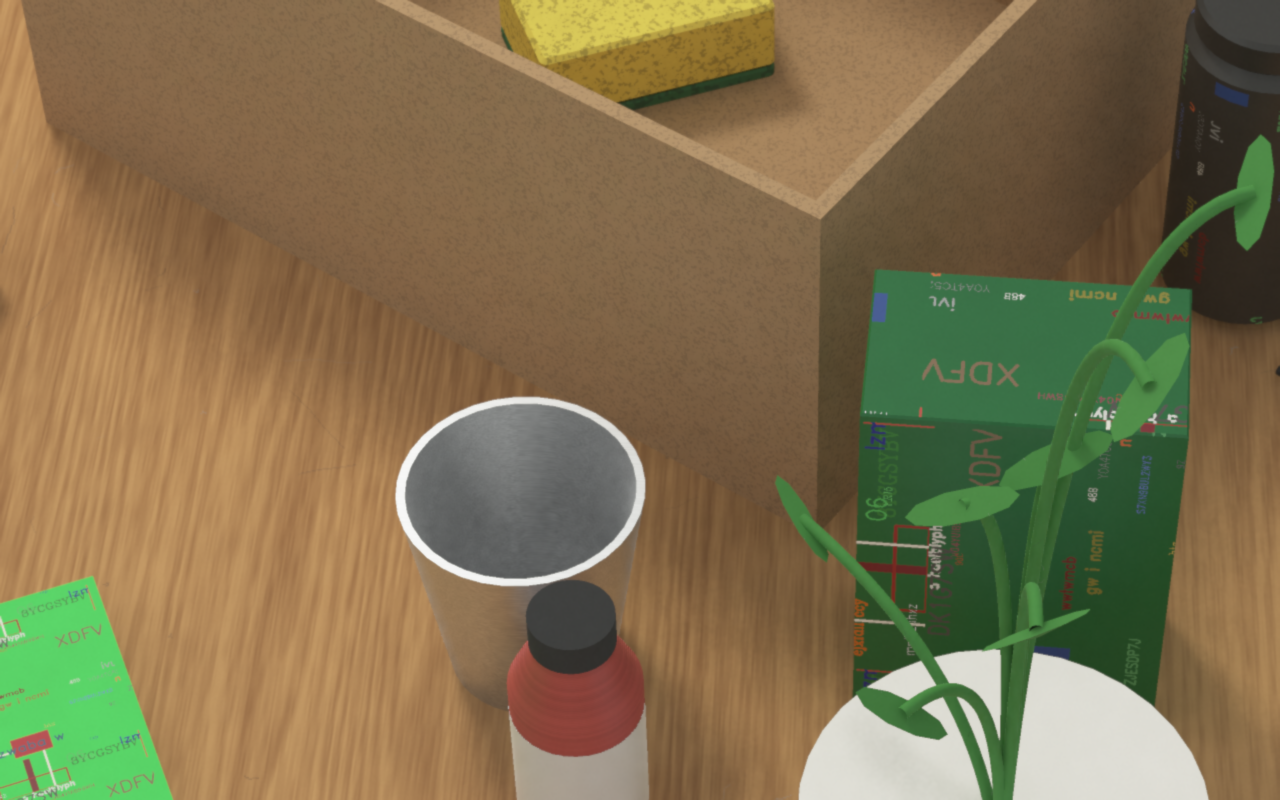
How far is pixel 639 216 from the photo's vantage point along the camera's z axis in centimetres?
130.6

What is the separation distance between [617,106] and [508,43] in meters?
0.274

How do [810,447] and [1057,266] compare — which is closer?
[810,447]

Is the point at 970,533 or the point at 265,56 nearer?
the point at 970,533

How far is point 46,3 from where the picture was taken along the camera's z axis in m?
1.471

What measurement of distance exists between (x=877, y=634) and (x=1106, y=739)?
132 mm

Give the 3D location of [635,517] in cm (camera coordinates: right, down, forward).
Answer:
(-0.2, 4.1, 125.7)

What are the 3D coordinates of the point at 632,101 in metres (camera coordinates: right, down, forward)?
(-0.003, -0.126, 1.519)

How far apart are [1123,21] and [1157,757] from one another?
1.183 ft

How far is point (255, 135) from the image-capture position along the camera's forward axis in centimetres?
143.5

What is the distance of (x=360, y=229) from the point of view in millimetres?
1430

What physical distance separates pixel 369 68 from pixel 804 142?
0.230 meters

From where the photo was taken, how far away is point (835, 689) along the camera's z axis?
131.6 centimetres

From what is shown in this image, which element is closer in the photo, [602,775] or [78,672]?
[602,775]

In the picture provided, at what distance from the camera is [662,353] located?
135.2cm

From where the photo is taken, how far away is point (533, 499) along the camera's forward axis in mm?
1323

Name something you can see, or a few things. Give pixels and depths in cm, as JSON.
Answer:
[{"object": "box", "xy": [975, 418], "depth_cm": 117.6}, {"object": "bottle", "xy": [577, 701], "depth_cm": 119.8}]

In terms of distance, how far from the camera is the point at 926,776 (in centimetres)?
114.4
